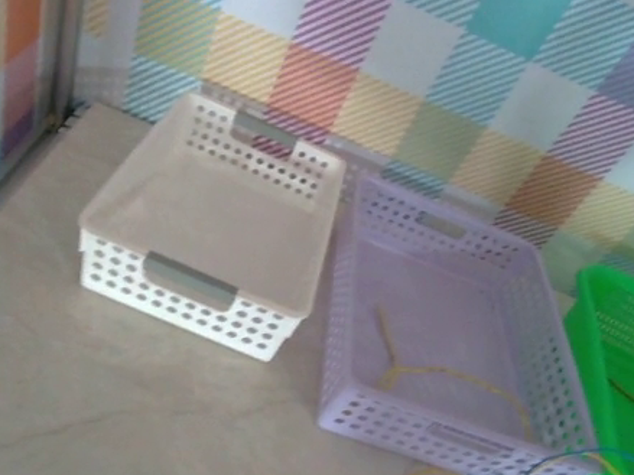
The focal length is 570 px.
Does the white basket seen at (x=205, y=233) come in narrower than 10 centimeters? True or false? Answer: False.
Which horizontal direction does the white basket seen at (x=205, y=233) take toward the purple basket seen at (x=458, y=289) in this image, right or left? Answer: right
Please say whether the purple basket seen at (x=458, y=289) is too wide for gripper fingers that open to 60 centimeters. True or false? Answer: False.
